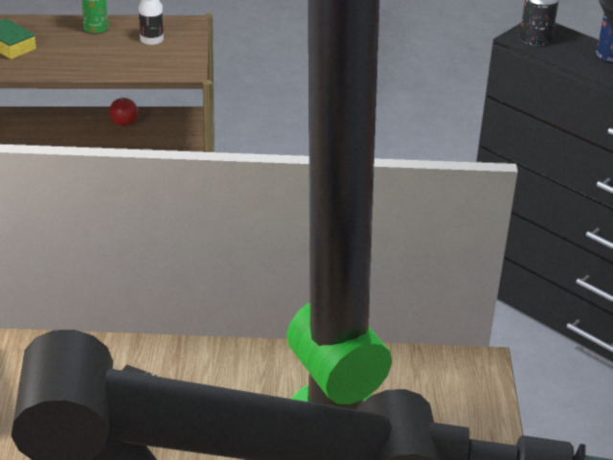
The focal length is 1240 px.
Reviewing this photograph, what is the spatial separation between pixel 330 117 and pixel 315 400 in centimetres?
41.5

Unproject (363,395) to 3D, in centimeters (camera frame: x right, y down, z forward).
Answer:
(6.8, 19.7, 148.5)

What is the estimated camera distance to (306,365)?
58.49 inches

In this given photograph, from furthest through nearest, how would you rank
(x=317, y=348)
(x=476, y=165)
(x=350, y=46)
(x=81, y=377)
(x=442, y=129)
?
(x=442, y=129) → (x=476, y=165) → (x=317, y=348) → (x=350, y=46) → (x=81, y=377)

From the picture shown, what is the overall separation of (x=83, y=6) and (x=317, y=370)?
4.769 feet

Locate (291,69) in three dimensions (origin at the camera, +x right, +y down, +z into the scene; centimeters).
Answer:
(-4.8, -52.4, 405.8)

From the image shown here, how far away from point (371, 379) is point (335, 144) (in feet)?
1.115

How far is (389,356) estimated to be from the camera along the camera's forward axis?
1469 mm

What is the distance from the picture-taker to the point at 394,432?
1278mm

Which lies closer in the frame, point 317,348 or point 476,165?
point 317,348

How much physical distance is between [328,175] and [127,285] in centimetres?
68.4

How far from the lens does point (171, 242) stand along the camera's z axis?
1.848 metres

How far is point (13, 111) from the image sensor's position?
287.8 centimetres

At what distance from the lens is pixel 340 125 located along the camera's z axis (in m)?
1.254

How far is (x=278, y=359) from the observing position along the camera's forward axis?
1.677 m

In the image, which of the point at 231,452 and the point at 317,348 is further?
the point at 317,348

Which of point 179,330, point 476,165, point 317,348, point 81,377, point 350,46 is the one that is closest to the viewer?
point 81,377

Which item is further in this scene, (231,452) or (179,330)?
(179,330)

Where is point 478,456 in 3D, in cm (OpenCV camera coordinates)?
(17.9, 23.5, 129.2)

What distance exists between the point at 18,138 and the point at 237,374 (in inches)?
52.15

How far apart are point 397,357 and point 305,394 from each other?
0.563 feet

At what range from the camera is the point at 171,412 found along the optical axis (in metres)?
1.168

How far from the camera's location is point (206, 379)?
164.3 cm
